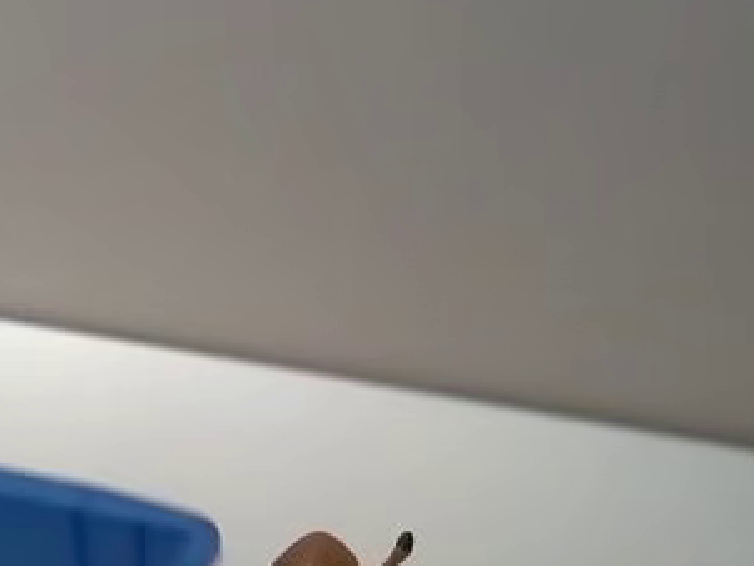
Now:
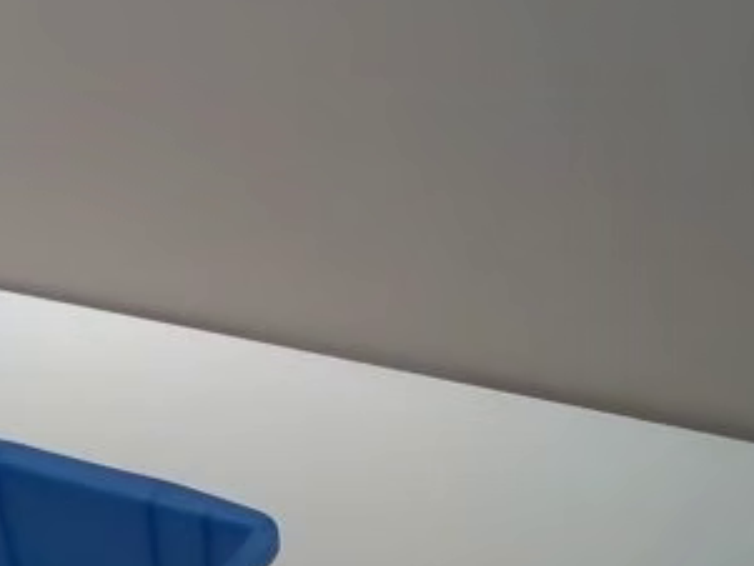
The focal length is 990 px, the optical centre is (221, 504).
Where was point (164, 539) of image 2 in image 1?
[92, 550]
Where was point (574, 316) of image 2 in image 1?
[486, 312]
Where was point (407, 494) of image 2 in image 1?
[331, 495]
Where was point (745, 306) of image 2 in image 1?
[653, 299]
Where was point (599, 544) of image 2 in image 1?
[530, 539]
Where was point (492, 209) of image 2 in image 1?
[402, 203]
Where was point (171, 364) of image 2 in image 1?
[73, 369]
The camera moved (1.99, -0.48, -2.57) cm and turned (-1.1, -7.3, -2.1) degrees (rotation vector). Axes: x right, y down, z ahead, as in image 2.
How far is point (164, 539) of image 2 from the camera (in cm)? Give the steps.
In image 1: (92, 550)
Lens distortion: small
With the camera's turn undone = (92, 550) rotated by (1.1, 7.3, 2.1) degrees = (218, 528)
Parallax in x = 218 - 164 = 54 px
Pixels from centre = 218 - 221 = -3 px
Depth = (focal length * move right - pixels from centre * move ahead) / parallax = (990 * 1.99 - (-3) * (-2.57)) / 54 = (1970.1 - 7.71) / 54 = 1962.39 / 54 = 36.3 cm
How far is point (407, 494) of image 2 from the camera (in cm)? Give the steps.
In image 1: (331, 495)
Lens distortion: small
With the camera's turn undone = (331, 495) rotated by (1.1, 7.3, 2.1) degrees = (462, 482)
Parallax in x = 462 - 407 = 55 px
Pixels from centre = 462 - 221 = 241 px
Depth = (focal length * move right - pixels from centre * move ahead) / parallax = (990 * 1.99 - 241 * (-2.57)) / 55 = (1970.1 - (-619.37)) / 55 = 2589.47 / 55 = 47.1 cm
